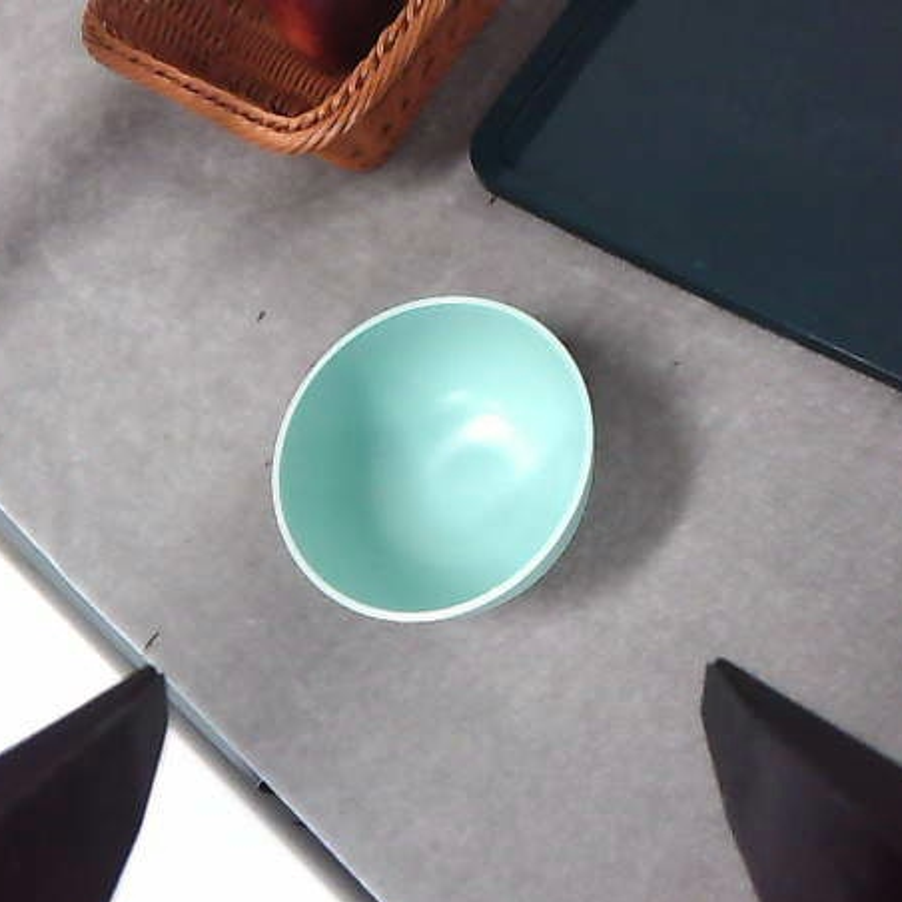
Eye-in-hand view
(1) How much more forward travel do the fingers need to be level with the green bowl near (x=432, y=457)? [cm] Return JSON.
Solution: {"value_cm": 24.1}
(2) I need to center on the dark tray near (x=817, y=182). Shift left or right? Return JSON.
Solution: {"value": "right"}
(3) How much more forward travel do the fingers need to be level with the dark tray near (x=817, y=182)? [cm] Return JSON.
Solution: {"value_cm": 26.4}
